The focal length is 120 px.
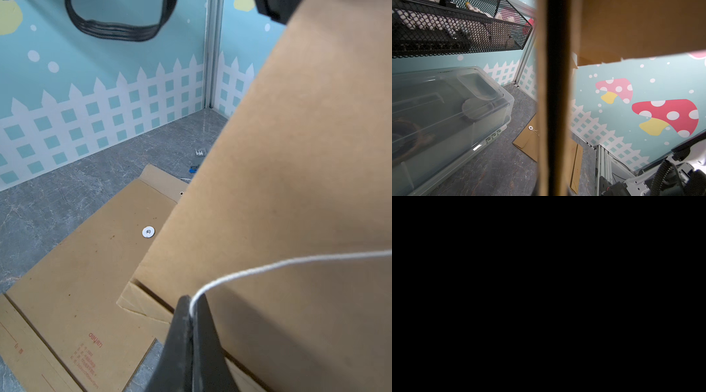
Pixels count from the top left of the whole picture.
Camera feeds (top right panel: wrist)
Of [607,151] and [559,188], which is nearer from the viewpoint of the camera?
[559,188]

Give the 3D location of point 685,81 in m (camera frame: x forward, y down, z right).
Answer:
(0.502, -0.069, 0.616)

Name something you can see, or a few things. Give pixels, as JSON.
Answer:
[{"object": "clear plastic box", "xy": [447, 111]}]

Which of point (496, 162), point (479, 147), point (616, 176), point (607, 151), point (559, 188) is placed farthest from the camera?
point (607, 151)

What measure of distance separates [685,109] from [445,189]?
980 millimetres

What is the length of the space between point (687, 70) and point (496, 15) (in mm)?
810

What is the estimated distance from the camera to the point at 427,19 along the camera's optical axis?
18.4 cm

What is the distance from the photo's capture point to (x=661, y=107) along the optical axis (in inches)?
22.45

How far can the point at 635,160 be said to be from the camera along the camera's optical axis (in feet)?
2.377

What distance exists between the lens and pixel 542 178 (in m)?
0.069

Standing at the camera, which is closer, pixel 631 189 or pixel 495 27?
pixel 495 27

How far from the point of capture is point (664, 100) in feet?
1.829

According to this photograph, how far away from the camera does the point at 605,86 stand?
2.111 feet

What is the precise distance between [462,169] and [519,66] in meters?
0.606

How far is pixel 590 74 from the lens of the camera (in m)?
0.658

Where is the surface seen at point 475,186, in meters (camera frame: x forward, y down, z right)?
(0.357, 0.251, -0.223)

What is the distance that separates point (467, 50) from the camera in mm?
246

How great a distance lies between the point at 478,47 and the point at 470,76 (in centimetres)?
13.4
